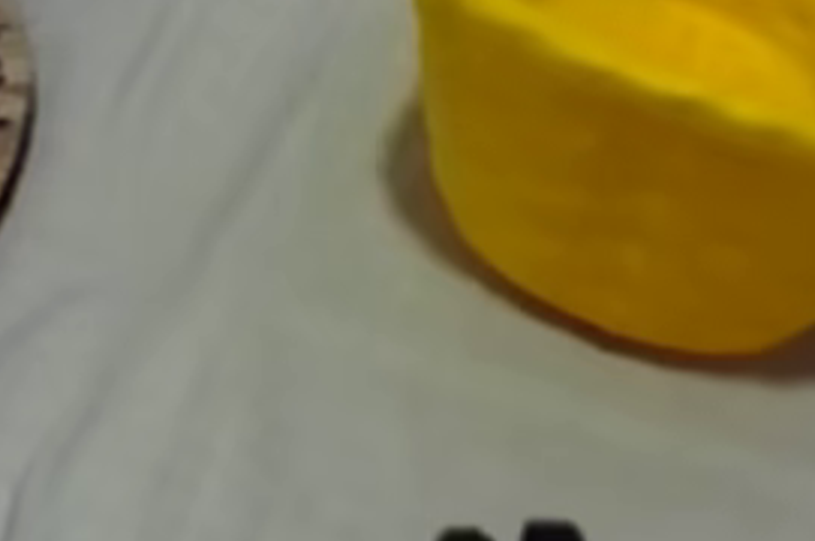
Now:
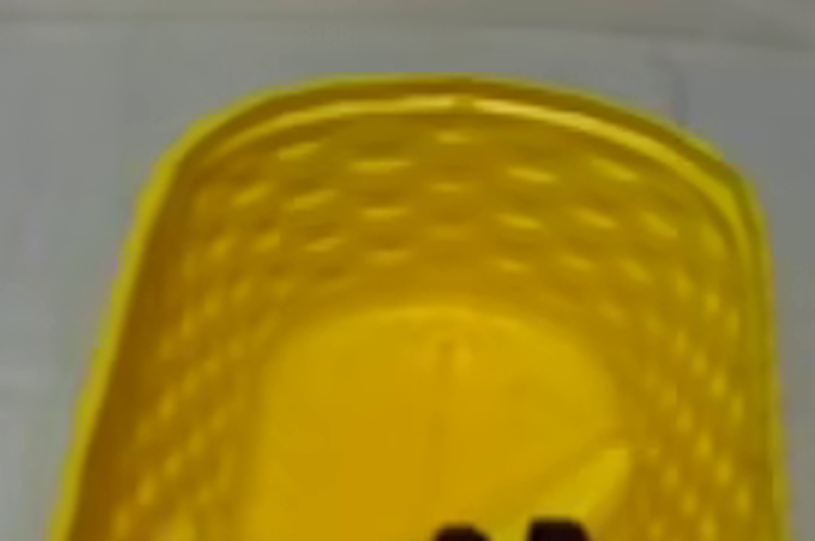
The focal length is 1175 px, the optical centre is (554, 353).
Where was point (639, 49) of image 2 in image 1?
out of view
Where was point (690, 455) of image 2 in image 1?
out of view
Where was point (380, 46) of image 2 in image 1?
out of view
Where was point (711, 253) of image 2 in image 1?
out of view
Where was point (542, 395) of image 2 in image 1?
[767, 90]
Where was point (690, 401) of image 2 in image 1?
out of view
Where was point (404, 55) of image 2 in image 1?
out of view
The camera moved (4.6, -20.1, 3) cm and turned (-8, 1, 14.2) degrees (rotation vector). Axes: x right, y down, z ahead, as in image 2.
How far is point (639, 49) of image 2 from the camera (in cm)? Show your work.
Match in image 1: out of view, so can't triangulate
Depth by eye ≈ 51.7 cm
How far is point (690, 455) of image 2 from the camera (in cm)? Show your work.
Match in image 1: out of view, so can't triangulate
Depth by eye ≈ 35.6 cm
